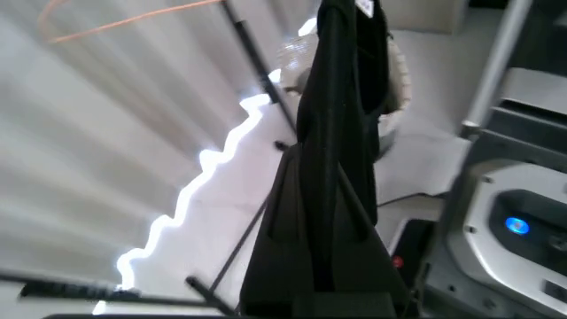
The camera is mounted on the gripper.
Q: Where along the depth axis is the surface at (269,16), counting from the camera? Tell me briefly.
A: About 1.38 m from the camera.
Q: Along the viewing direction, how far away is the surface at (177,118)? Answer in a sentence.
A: The depth is 1.22 m.
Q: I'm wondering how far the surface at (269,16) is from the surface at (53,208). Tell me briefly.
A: Roughly 1.19 m in a straight line.
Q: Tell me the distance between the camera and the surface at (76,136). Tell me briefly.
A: Estimated at 0.93 m.
